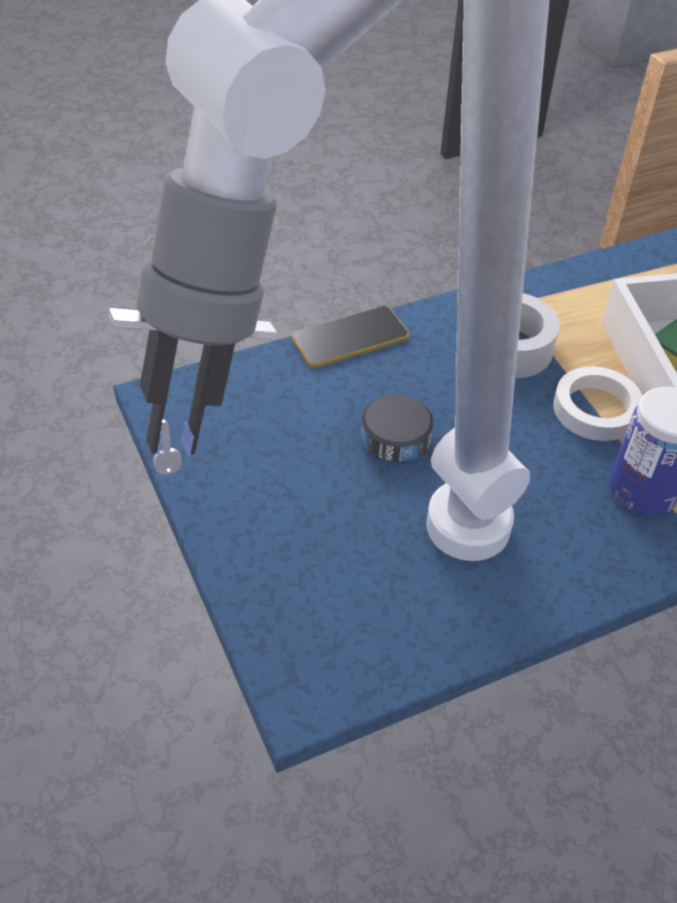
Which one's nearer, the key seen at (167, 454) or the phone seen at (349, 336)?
the key
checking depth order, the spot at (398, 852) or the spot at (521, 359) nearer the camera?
the spot at (521, 359)
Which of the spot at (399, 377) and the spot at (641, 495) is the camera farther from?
the spot at (399, 377)
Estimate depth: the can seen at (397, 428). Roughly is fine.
roughly 4 ft
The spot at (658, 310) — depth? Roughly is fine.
roughly 4 ft
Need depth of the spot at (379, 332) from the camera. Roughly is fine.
roughly 4 ft
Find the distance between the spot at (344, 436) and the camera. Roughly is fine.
roughly 4 ft
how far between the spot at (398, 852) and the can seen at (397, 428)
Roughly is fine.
roughly 3 ft
